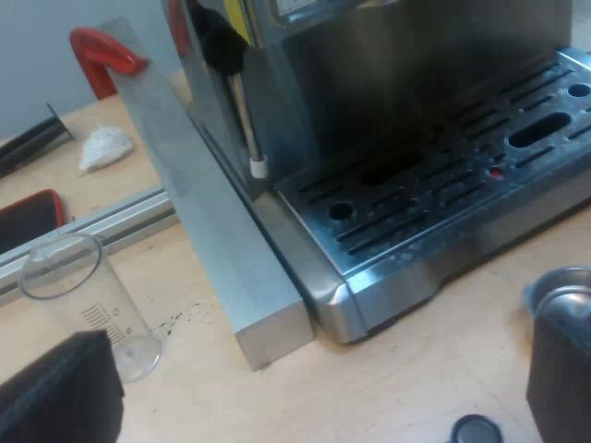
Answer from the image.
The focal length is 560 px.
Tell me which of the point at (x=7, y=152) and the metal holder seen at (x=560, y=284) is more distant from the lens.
The point at (x=7, y=152)
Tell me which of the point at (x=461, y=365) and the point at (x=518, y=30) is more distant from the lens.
The point at (x=518, y=30)
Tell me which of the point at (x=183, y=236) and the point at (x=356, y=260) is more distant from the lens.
The point at (x=183, y=236)
